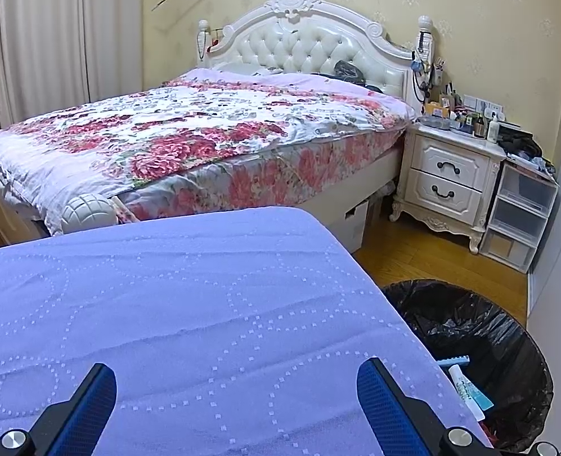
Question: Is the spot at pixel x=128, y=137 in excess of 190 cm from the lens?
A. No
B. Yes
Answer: A. No

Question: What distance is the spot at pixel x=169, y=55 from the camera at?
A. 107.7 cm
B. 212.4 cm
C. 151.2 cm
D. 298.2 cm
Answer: D. 298.2 cm

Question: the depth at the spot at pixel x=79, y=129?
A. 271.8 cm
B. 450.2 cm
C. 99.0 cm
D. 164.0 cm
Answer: C. 99.0 cm

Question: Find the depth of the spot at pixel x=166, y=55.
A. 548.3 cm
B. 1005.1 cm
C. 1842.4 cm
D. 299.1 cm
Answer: D. 299.1 cm

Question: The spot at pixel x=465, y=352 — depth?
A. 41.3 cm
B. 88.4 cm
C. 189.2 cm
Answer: A. 41.3 cm

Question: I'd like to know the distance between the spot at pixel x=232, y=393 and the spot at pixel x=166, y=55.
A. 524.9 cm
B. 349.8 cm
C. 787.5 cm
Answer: B. 349.8 cm

